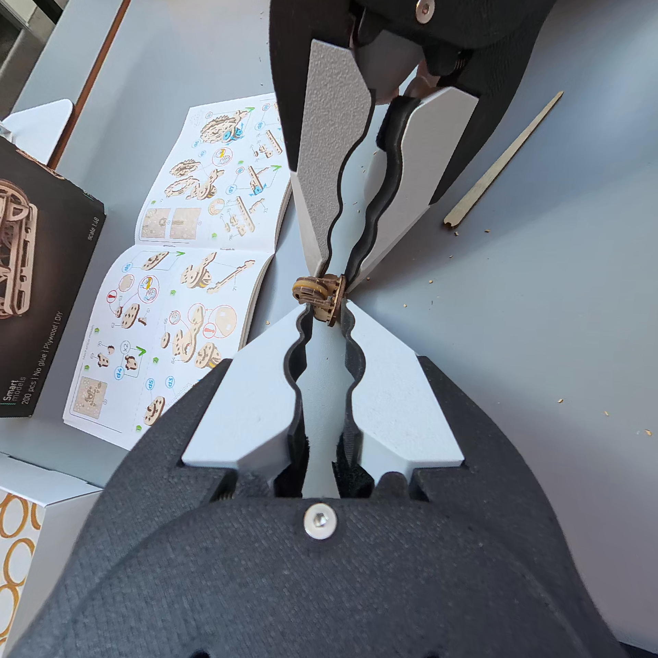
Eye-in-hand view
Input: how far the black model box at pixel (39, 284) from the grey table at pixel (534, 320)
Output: Around 34.8 cm
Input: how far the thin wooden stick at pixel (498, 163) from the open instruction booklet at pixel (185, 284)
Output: Around 21.6 cm
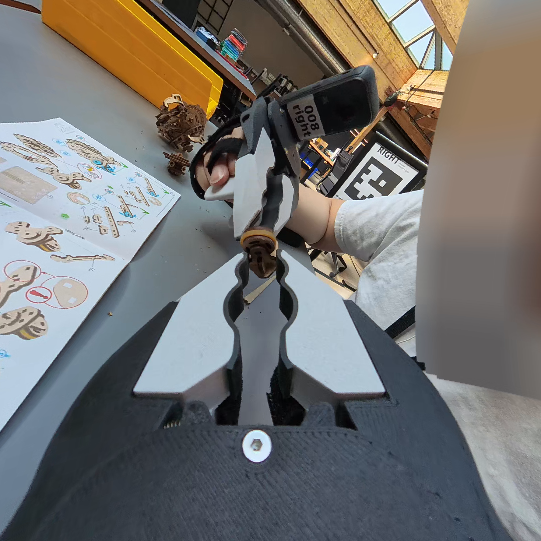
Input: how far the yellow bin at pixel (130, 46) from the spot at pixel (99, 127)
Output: Around 24.5 cm
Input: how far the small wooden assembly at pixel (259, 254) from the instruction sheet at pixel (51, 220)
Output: Around 15.9 cm
